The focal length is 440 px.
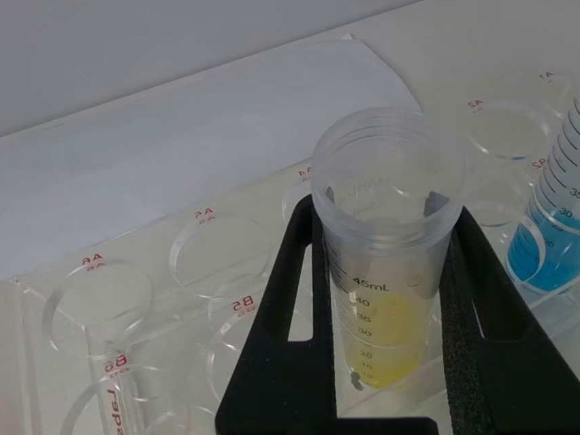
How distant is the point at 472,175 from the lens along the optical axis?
23.3 centimetres

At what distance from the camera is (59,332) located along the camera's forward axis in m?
0.213

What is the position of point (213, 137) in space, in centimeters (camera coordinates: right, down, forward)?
(-4.5, -4.8, 27.3)

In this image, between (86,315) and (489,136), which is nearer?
(86,315)

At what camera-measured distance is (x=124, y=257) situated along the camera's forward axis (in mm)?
232

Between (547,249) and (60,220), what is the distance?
240mm

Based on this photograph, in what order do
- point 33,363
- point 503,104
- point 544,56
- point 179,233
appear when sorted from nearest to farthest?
point 33,363 < point 179,233 < point 503,104 < point 544,56

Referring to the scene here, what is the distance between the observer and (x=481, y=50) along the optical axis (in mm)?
298

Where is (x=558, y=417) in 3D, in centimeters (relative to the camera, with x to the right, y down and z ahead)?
(3.9, 2.9, 6.0)

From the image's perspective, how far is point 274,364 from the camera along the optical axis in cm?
7.5

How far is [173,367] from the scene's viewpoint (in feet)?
0.638

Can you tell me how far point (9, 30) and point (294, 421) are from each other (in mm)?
279

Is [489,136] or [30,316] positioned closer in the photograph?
[30,316]

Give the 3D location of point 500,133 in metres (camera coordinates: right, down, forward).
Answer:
(0.126, -0.051, 0.250)

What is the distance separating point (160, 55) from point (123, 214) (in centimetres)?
11.6

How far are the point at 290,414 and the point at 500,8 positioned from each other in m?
0.361

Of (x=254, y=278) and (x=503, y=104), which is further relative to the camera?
(x=503, y=104)

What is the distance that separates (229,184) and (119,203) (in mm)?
60

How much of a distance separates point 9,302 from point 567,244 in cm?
24.9

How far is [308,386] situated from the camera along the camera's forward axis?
7.1 cm

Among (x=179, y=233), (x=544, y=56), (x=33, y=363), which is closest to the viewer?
(x=33, y=363)

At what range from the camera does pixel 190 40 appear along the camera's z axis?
0.297 meters

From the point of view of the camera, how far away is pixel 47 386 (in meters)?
0.199
